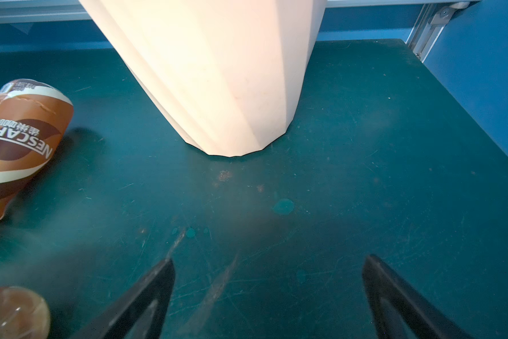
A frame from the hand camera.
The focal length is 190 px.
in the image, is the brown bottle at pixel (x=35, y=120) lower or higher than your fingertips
The brown bottle at pixel (x=35, y=120) is higher in the image.
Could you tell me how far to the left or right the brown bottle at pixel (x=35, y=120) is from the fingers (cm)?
Just about 22.9 centimeters to the left.
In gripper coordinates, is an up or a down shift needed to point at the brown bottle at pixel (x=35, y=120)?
Move the gripper up.
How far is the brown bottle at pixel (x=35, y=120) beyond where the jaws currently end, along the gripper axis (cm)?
13.3 centimeters in the pointing direction.
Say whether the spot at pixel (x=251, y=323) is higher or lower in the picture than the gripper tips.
In the picture, the spot at pixel (x=251, y=323) appears lower than the gripper tips.
